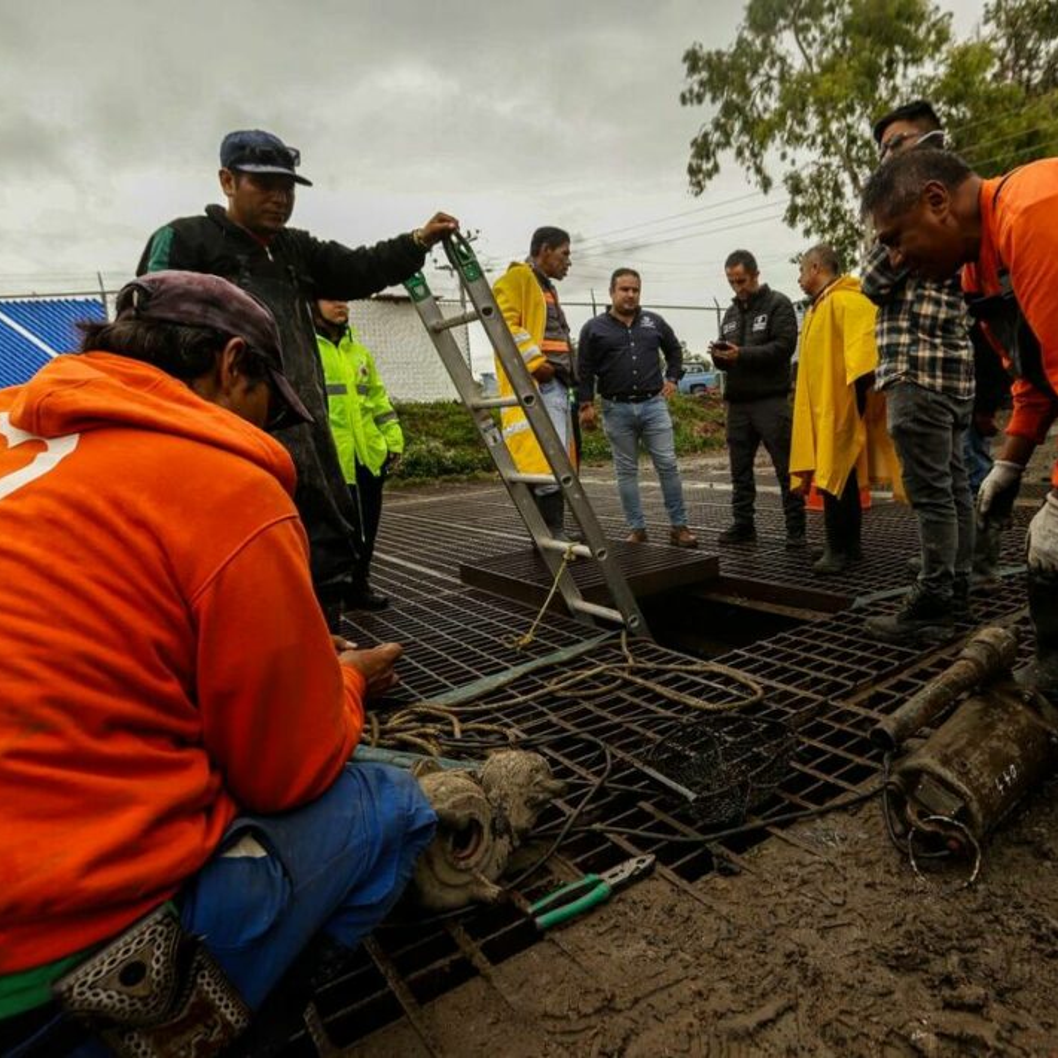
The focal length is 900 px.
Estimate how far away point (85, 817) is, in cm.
100.1
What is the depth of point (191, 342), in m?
1.250
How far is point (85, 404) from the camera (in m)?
1.055
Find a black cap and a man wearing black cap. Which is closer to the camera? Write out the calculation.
Black cap: pixel (215, 316), depth ≈ 126.5 cm
Man wearing black cap: pixel (926, 409), depth ≈ 250.1 cm
Depths: 126.5 < 250.1
Answer: black cap
